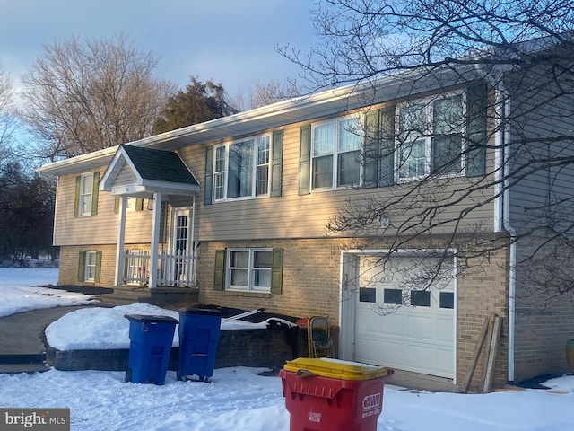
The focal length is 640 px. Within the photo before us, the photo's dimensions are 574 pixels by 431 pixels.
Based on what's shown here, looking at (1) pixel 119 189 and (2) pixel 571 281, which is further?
(1) pixel 119 189

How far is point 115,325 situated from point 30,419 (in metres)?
4.17

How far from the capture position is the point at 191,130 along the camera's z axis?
16.5 meters

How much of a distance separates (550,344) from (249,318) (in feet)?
20.3

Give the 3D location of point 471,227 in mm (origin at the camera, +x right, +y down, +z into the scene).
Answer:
(3093, 203, 10789)

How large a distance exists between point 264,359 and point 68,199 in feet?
44.7

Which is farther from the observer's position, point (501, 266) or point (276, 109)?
point (276, 109)

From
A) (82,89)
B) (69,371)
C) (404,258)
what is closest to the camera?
(69,371)

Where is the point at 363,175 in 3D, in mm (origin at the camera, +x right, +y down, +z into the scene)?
(1484, -772, 12438)

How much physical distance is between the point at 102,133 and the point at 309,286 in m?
28.8

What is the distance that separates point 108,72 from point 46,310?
2731 cm

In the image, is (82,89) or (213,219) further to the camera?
(82,89)

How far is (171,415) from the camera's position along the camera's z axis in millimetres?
7773

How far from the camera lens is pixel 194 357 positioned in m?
10.4

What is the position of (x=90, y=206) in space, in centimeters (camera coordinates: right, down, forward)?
(-686, -30, 2239)

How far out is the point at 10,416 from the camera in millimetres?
7250

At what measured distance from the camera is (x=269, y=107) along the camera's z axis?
14352 millimetres

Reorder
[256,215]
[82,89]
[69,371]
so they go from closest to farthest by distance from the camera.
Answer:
[69,371], [256,215], [82,89]

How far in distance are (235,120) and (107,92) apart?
88.8 feet

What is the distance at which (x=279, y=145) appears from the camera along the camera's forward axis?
1496 centimetres

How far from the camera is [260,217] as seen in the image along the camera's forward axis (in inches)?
598

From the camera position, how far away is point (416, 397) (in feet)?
29.7

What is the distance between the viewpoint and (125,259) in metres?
19.2
